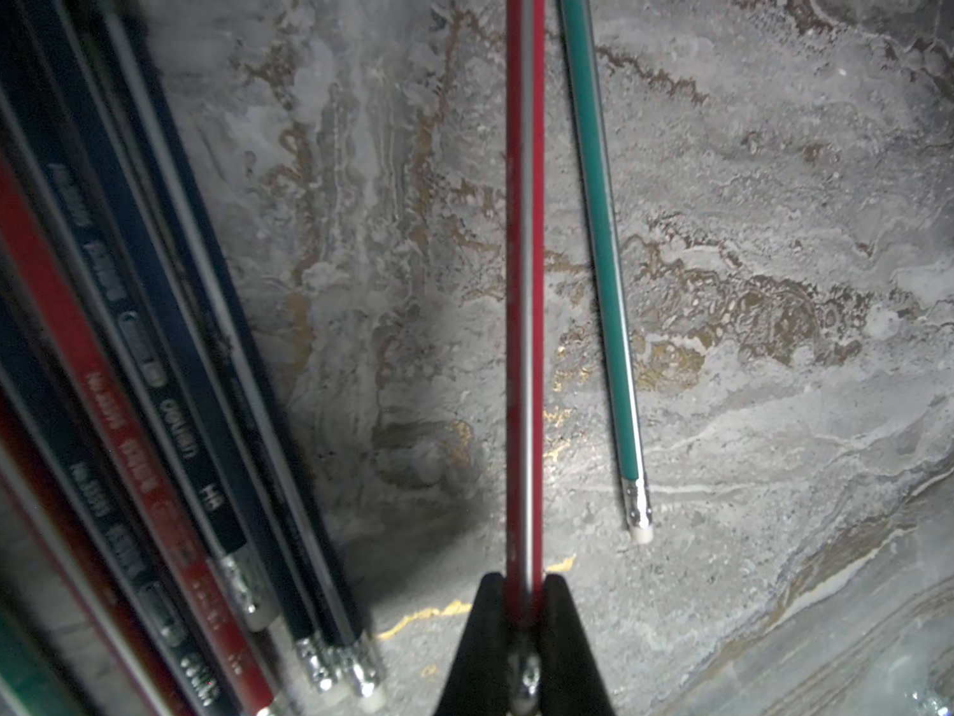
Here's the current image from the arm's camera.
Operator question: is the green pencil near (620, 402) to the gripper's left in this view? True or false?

false

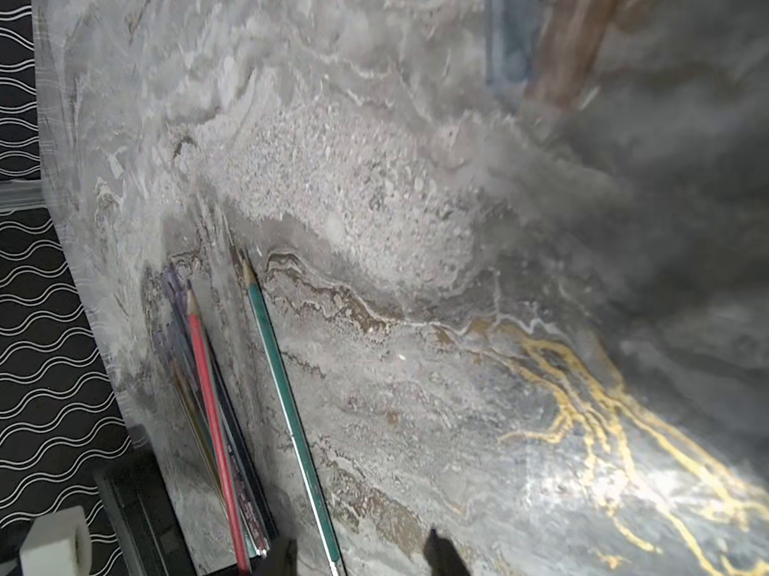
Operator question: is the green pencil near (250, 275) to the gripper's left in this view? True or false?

true

